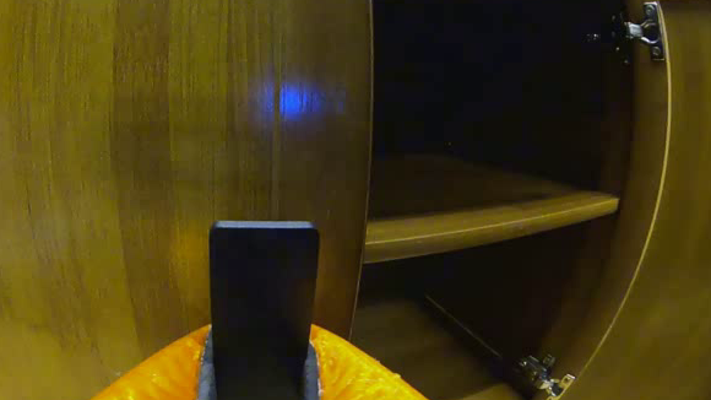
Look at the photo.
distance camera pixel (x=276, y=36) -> Somewhere near 13.1 cm.
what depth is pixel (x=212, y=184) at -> Maybe 14.5 cm.
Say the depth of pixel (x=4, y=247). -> Estimated at 12.1 cm.
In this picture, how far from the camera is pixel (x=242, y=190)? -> Maybe 14.9 cm.
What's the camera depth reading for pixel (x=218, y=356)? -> About 12.0 cm.
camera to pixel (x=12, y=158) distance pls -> 11.1 cm, roughly.
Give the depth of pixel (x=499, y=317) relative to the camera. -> That's 44.0 cm.
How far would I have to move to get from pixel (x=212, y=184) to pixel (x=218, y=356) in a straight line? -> ~7.4 cm
